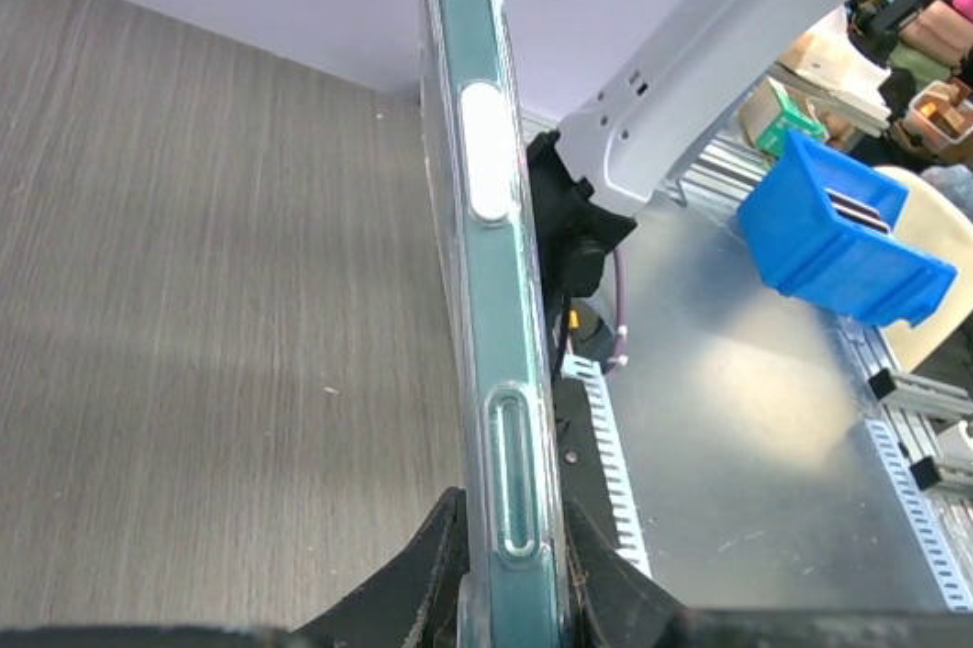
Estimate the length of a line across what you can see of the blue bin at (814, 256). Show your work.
Actual span ≈ 24.9 cm
Edge pixels: (751, 193), (946, 291)
Span in pixels = √((946 - 751)² + (291 - 193)²) = 218 px
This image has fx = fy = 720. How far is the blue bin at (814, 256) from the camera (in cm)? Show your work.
Distance from the camera = focal length × actual span / span in pixels = 720 × 24.9 / 218 = 82.2 cm
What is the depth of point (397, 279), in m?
0.548
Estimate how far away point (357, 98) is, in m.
0.649
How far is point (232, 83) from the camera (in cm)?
58.2
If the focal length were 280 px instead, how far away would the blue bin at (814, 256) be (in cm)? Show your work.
Distance from the camera = focal length × actual span / span in pixels = 280 × 24.9 / 218 = 32.0 cm
